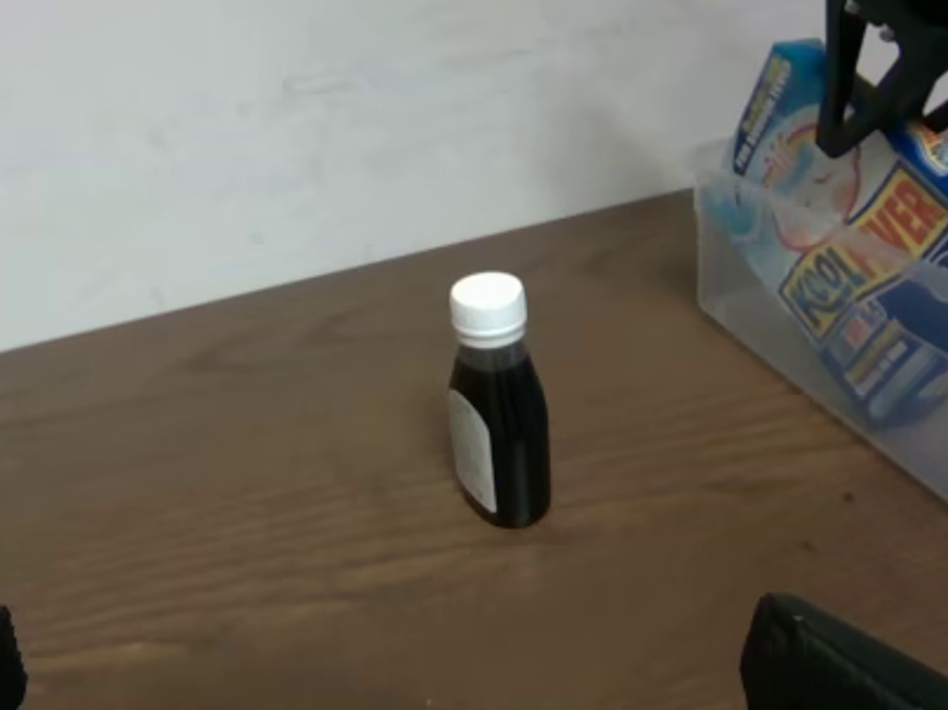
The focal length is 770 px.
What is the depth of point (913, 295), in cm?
29.8
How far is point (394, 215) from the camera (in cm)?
61.2
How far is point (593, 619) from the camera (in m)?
0.297
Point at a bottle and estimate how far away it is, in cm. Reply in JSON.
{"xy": [495, 400], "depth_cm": 31.4}
